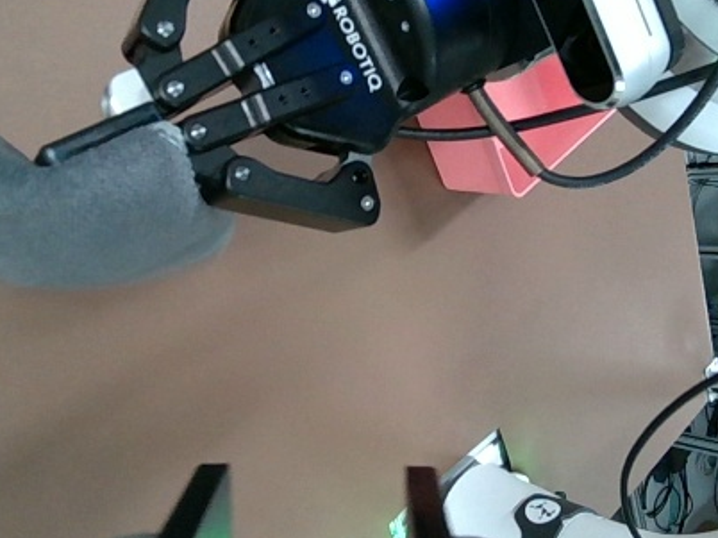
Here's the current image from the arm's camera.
For the fingers to line up with the grey cloth @ (0, 188), the hand should shift 9 centimetres to the left.
The axial distance from the jaws to the grey cloth @ (0, 188) is 4 centimetres.
In the wrist camera image, pointing straight at the grey cloth @ (0, 188) requires the gripper to move up.
